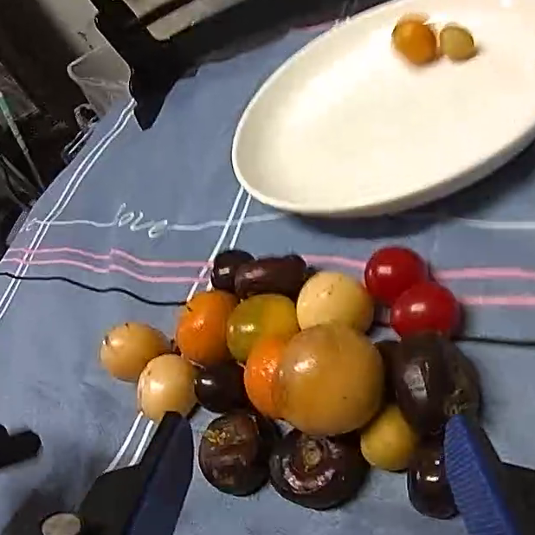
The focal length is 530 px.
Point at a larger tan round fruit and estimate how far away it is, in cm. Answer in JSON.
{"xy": [331, 368], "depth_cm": 19.9}
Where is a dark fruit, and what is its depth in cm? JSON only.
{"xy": [317, 473], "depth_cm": 21.8}
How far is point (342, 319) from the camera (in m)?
0.256
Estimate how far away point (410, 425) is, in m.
0.203
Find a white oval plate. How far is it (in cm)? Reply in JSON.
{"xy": [351, 129], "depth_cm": 37.5}
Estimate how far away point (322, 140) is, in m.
0.383
